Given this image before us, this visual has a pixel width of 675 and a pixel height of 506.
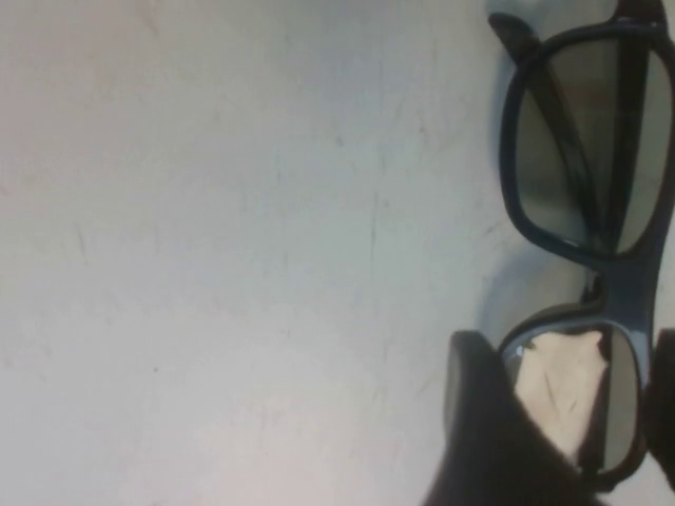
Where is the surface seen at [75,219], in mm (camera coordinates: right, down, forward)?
(-68, -11, 173)

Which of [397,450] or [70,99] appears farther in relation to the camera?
[397,450]

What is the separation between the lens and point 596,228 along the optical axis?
19.5 cm

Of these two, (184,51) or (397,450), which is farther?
(397,450)

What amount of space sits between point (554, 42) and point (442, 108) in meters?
0.03

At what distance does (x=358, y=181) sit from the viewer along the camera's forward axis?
18.2 centimetres

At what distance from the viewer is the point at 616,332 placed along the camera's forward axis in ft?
0.60

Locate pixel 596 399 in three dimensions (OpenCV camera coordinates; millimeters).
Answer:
(84, 44, 202)

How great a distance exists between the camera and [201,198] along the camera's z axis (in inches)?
6.94

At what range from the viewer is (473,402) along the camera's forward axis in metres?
0.09

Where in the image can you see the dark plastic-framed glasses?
[596,212]

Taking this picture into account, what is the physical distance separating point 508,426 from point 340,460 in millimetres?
137

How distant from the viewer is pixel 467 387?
0.308ft

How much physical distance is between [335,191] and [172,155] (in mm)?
46

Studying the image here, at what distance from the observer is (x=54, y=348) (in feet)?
0.60

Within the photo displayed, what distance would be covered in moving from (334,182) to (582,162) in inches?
2.91

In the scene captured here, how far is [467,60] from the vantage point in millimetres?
177
